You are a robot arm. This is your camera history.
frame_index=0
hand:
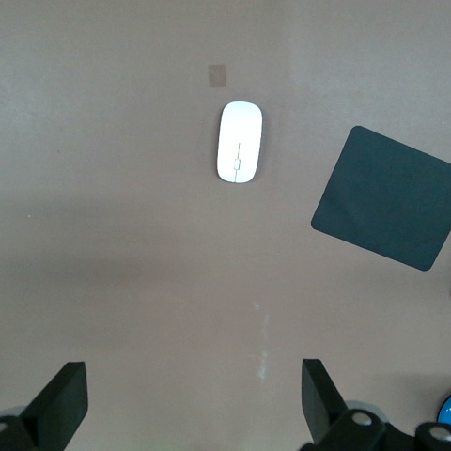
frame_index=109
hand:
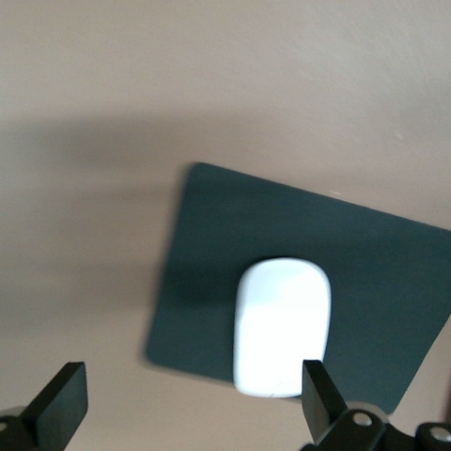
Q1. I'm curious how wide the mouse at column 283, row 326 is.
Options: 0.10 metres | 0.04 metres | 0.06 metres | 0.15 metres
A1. 0.06 metres

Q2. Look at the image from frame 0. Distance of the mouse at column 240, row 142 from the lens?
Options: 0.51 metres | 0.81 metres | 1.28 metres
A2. 0.51 metres

